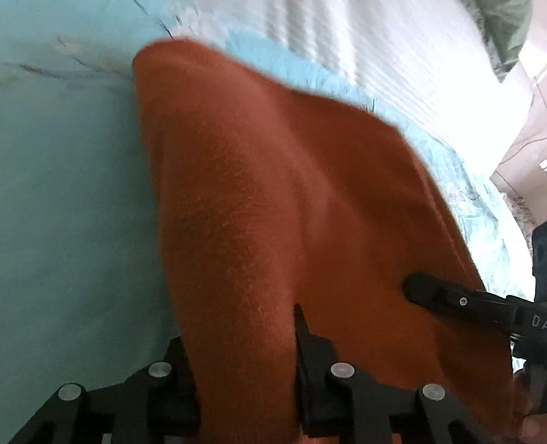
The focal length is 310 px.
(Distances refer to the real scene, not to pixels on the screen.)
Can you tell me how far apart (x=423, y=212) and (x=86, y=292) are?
0.200 metres

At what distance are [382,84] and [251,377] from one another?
14.56 inches

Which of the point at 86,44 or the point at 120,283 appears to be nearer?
the point at 120,283

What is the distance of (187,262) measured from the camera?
0.288ft

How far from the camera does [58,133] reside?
119 mm

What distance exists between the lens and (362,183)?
0.641 feet

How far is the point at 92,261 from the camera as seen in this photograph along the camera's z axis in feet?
0.358

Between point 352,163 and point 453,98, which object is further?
point 453,98

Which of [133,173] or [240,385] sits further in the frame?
[133,173]

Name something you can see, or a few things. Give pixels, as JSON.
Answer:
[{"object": "rust-orange fleecy garment", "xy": [282, 207]}]

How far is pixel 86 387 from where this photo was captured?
8.2 centimetres

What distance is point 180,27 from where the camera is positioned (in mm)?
201

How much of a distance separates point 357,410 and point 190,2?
294 millimetres

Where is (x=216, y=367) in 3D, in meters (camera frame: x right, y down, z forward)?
(-0.015, 0.038, 0.073)

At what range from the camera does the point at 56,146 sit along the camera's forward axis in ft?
0.382

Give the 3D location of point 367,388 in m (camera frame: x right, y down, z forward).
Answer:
(0.025, 0.043, 0.069)

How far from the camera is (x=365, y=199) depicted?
0.193m

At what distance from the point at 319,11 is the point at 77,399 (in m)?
0.335
